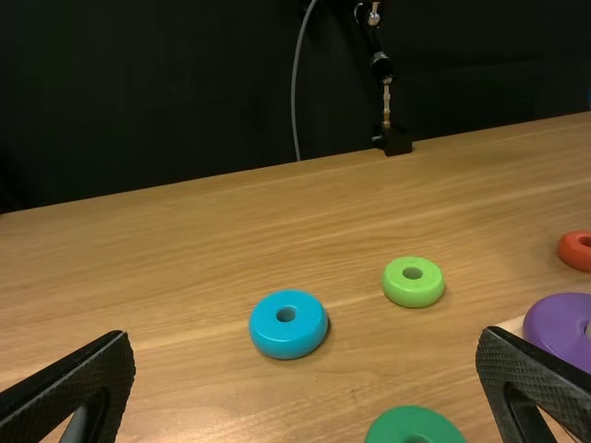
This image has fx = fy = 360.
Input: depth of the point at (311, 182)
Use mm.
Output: 539
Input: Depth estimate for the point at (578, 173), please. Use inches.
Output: 19
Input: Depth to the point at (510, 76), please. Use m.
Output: 0.72
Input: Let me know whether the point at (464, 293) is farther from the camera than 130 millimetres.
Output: yes
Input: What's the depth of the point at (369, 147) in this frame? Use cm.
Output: 72
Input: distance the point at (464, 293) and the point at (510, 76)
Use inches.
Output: 24
